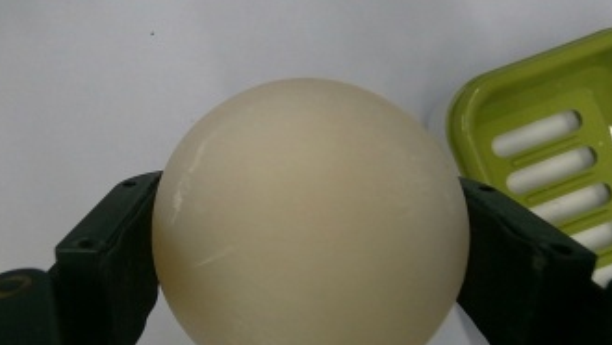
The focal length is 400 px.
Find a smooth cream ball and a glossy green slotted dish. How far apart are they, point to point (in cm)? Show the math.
Smooth cream ball: at (312, 225), depth ≈ 7.2 cm
Glossy green slotted dish: at (549, 134), depth ≈ 17.9 cm
Gap in the image plane ≈ 12.3 cm
Depth gap = 17.9 − 7.2 = 10.7 cm
Straight-line distance = √(gap in the image plane² + depth gap²) = √(12.3² + 10.7²) = 16.3 cm
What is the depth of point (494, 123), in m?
0.17
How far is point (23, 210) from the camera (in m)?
0.19
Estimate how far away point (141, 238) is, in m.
0.08
